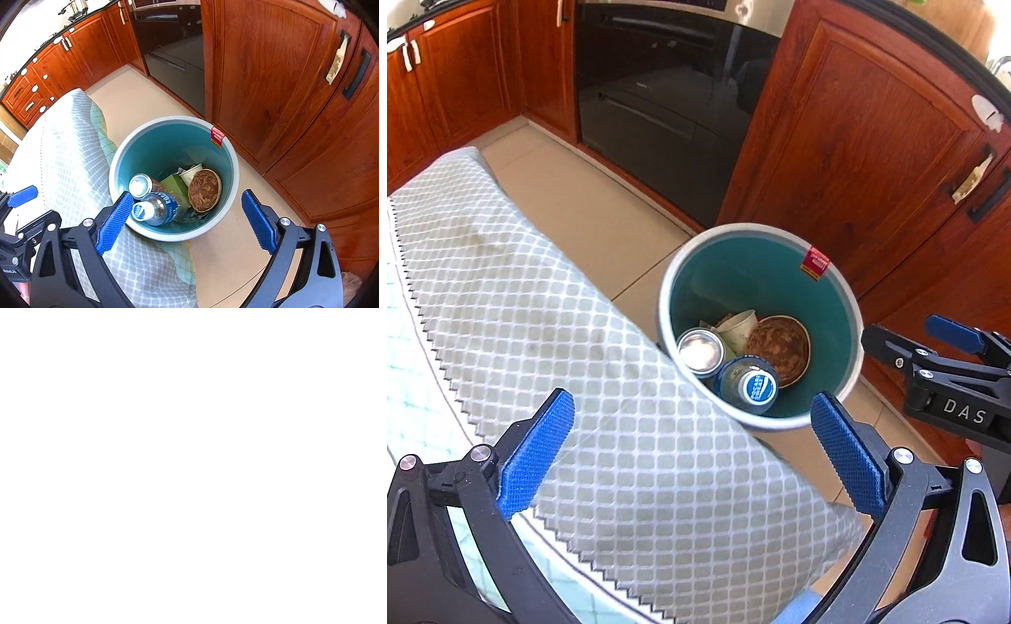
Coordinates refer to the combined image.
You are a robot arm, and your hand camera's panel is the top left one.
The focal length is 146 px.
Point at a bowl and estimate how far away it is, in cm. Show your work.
Location: (205, 191)
Edge pixels: (194, 210), (214, 171)
Apparent size = sqrt((214 - 194)^2 + (210 - 171)^2) = 44 px
Real size: about 10.3 cm
Distance from the camera = focal length * real size / apparent size = 146 * 10.3 / 44 = 34.2 cm
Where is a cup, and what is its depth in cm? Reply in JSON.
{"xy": [191, 175], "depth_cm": 37.2}
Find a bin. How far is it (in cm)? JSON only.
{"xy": [233, 151], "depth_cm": 23.7}
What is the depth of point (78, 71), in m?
0.842
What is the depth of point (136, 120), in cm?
85.4
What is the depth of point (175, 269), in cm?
18.9
